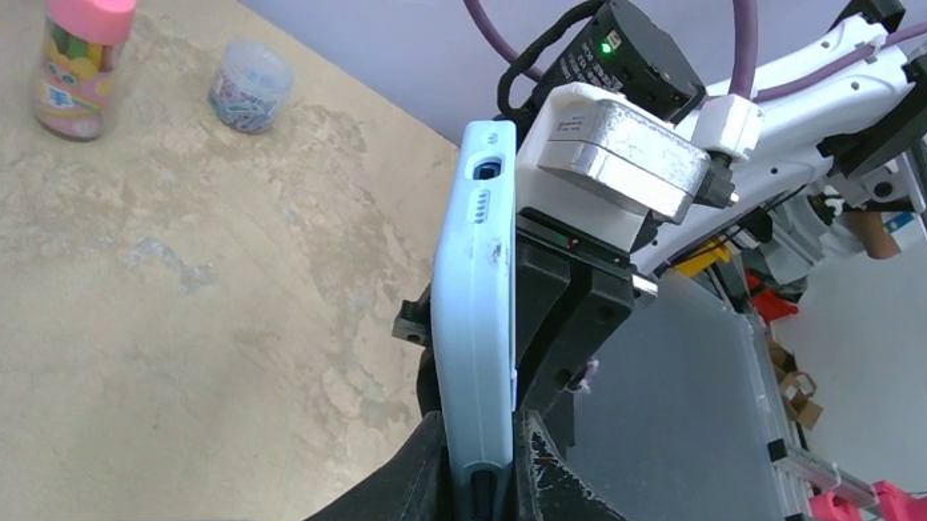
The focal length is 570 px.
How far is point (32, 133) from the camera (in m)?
0.400
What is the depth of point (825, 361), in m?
2.832
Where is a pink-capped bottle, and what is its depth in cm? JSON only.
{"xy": [75, 92], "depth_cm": 38.3}
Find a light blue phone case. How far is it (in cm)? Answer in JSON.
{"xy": [474, 260], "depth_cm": 8.8}
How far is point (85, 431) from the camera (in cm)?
33.6
